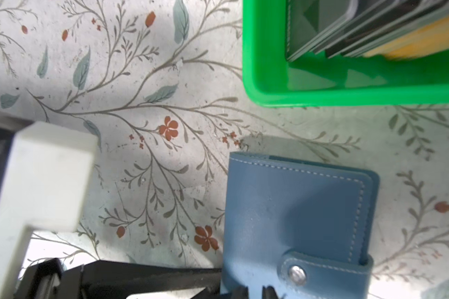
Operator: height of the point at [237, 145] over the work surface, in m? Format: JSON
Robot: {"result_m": 0.000}
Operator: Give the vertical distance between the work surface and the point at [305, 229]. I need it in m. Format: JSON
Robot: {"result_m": 0.019}
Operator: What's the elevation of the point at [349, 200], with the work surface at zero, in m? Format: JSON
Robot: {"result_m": 0.018}
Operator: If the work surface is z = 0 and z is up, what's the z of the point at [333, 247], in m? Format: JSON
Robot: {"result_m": 0.019}
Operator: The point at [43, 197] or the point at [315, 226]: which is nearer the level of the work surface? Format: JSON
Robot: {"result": "point at [315, 226]"}
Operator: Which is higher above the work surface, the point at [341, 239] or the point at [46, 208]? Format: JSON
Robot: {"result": "point at [46, 208]"}
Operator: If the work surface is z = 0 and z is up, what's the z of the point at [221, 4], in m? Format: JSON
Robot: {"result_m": 0.000}
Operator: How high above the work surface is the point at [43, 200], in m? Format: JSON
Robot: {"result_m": 0.087}
